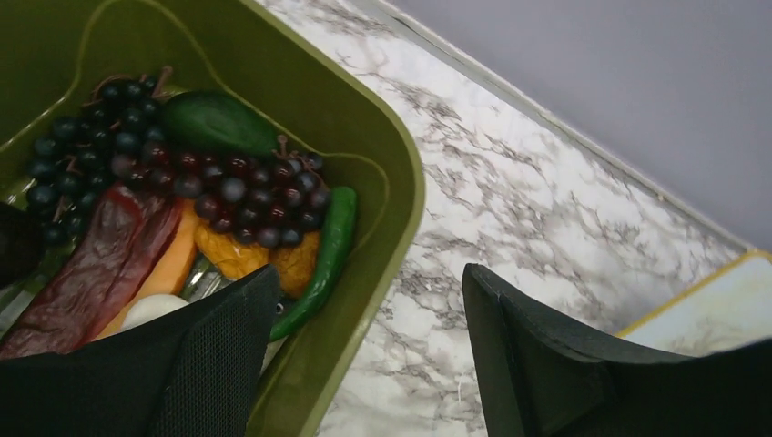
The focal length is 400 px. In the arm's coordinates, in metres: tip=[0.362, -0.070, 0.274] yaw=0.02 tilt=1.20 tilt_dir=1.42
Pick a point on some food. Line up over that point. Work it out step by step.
Food: at (97, 281)
Spot straight below the gripper: (268, 314)
Error right in the picture ≈ -0.131 m
Error up in the picture ≈ 0.018 m
Picture right, in the arm's axes = (cos(yaw), sin(yaw)) = (cos(0.02), sin(0.02)) = (1.000, 0.020)
Picture up, in the arm's axes = (-sin(yaw), cos(yaw)) = (-0.020, 1.000)
Move = error right * picture right + error up * picture up = -0.131 * (1.000, 0.020) + 0.018 * (-0.020, 1.000) = (-0.131, 0.015) m
New position = tip + move = (0.362, -0.070) + (-0.131, 0.015) = (0.231, -0.055) m
Distance to move = sqrt((-0.131)^2 + 0.015^2) = 0.132 m
Lined up before moving (within 0.02 m)? 0.132 >= 0.02, so no
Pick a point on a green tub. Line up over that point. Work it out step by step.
Green tub: at (73, 41)
Spot straight below the gripper: (268, 314)
Error right in the picture ≈ -0.161 m
Error up in the picture ≈ 0.177 m
Picture right, in the arm's axes = (cos(yaw), sin(yaw)) = (cos(0.02), sin(0.02)) = (1.000, 0.020)
Picture up, in the arm's axes = (-sin(yaw), cos(yaw)) = (-0.020, 1.000)
Move = error right * picture right + error up * picture up = -0.161 * (1.000, 0.020) + 0.177 * (-0.020, 1.000) = (-0.165, 0.174) m
New position = tip + move = (0.362, -0.070) + (-0.165, 0.174) = (0.197, 0.104) m
Distance to move = sqrt((-0.165)^2 + 0.174^2) = 0.240 m
Lined up before moving (within 0.02 m)? 0.240 >= 0.02, so no
